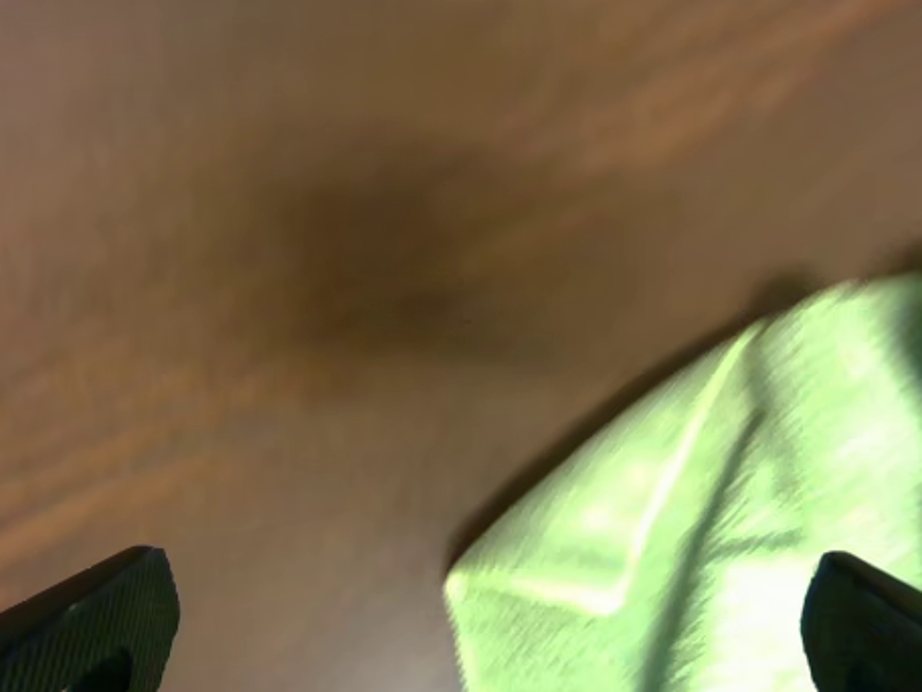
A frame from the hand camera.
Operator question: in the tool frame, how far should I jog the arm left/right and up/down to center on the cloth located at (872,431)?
right 12.1 centimeters, down 3.9 centimeters
